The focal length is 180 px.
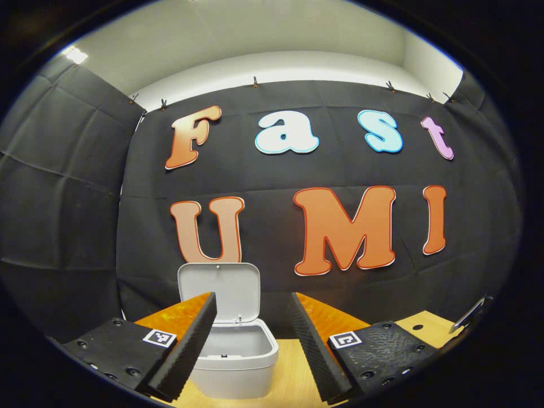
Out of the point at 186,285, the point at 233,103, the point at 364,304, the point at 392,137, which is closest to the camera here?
the point at 186,285

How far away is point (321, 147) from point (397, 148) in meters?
0.36

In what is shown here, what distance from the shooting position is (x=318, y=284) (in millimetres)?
560

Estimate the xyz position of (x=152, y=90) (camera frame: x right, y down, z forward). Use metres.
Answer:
(-1.578, -1.810, 1.606)

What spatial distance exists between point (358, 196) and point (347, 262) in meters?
0.26

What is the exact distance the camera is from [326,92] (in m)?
0.70

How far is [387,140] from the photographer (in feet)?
2.04

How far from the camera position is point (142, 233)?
2.107 feet

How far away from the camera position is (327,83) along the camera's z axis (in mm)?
713

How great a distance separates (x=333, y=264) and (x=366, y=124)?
25.86 inches

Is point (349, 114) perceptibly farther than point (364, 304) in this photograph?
Yes

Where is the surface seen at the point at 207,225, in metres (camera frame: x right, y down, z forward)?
(-0.239, 0.093, 0.643)

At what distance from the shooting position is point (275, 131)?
2.270ft

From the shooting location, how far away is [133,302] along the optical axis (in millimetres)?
540

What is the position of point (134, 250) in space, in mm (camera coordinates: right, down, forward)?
(-608, 240, 612)

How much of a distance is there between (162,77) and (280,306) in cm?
327.8

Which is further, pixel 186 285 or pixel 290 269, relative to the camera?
pixel 290 269

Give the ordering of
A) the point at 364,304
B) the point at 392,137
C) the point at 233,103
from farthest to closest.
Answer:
the point at 233,103 > the point at 392,137 > the point at 364,304

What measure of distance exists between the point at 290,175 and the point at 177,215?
48.1 cm

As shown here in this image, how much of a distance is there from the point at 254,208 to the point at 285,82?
78.7 cm

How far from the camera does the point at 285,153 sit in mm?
659

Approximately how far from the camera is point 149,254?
626mm

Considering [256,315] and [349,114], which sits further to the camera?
[349,114]
